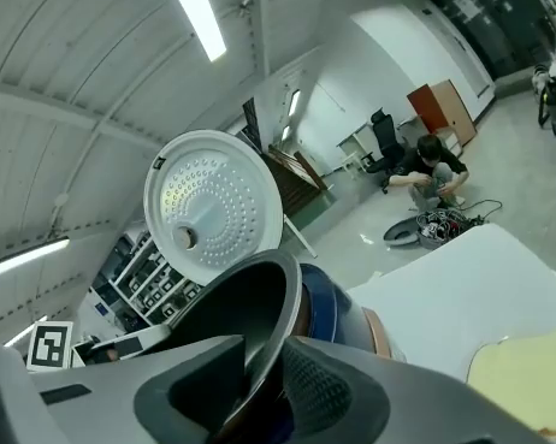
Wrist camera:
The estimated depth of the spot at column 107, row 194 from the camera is 2.25 metres.
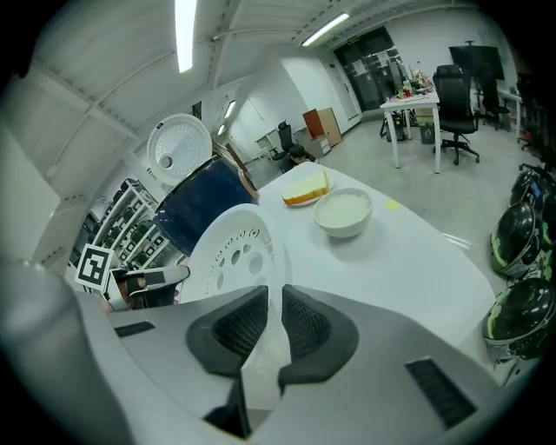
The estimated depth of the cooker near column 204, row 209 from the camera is 0.25 metres.
